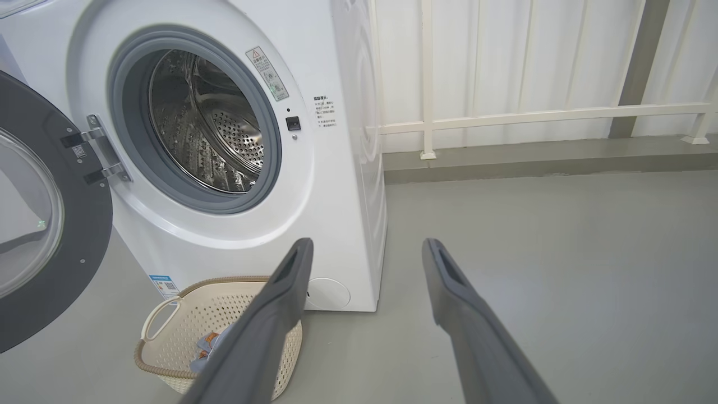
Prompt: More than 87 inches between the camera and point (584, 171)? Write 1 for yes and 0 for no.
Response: 0

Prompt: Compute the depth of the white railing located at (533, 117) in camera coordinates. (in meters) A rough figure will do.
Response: The distance from the camera to the white railing located at (533, 117) is 1.12 meters.

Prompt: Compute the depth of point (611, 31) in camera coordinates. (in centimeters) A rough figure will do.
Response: Point (611, 31) has a depth from the camera of 96 centimeters.

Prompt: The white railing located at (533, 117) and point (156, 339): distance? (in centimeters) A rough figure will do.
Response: The segment joining the white railing located at (533, 117) and point (156, 339) has a length of 139 centimeters.

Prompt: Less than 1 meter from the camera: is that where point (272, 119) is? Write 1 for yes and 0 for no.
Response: 1

